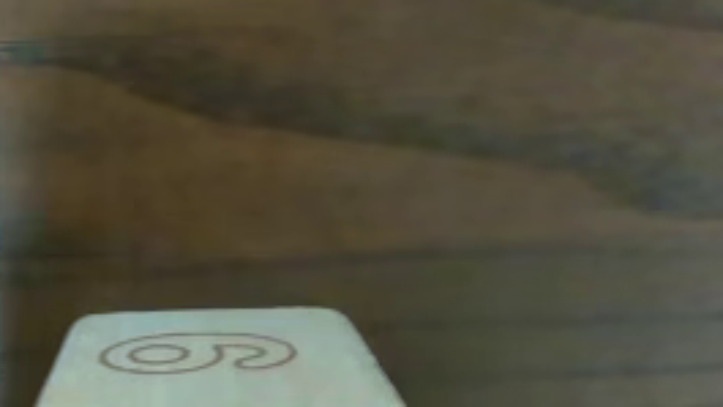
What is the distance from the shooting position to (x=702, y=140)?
10.3 centimetres

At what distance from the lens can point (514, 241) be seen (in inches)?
3.96

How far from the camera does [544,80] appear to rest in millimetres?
99

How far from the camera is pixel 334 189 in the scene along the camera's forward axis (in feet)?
0.32

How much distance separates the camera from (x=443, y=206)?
99mm

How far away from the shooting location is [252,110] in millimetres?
93

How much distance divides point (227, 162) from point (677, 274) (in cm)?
5.1

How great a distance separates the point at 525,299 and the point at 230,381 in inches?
1.59

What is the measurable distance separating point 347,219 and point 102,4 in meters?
0.04

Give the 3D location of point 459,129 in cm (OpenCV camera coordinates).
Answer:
(1.0, -0.8, 9.8)

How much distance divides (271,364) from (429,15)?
0.04 metres

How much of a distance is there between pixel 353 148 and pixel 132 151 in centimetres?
2.4

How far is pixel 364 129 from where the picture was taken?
3.76 inches

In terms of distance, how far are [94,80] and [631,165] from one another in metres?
0.06

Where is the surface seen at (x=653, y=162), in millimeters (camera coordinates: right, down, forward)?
(31, -5, 102)

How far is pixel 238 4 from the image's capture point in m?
0.09

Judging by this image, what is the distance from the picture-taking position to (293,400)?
0.229ft

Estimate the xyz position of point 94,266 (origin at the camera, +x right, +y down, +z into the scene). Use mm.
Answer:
(-29, 7, 92)
